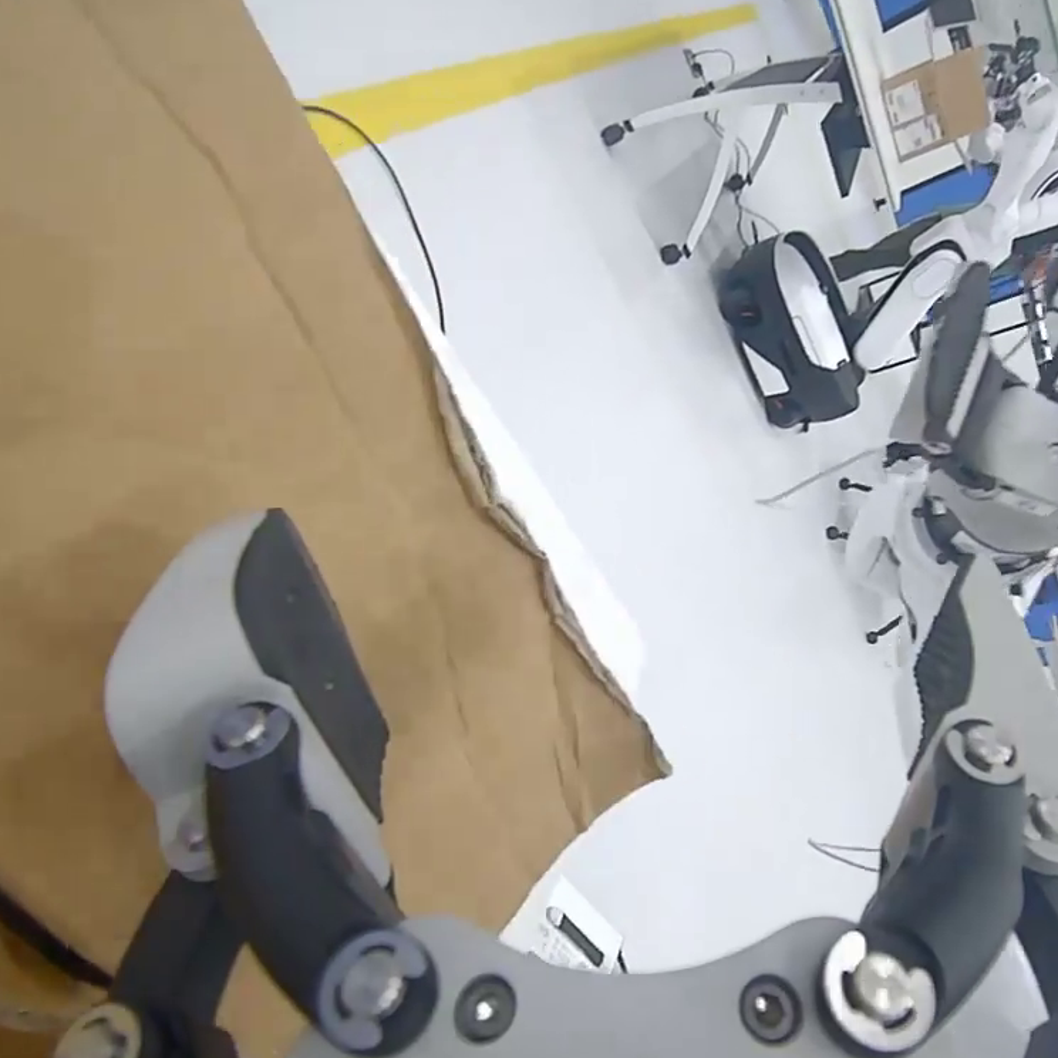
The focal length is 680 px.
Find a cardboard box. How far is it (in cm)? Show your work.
Position in the image: (933, 100)
Opposite edges: (928, 62), (952, 141)
Size in pixels = sqrt((952 - 928)**2 + (141 - 62)**2) = 83 px
Actual size ~ 23.3 cm
Depth = focal length * actual size / size in pixels = 680 * 23.3 / 83 = 190.9 cm
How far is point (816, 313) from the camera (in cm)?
254.3
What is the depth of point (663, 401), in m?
2.10
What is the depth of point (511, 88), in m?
1.80
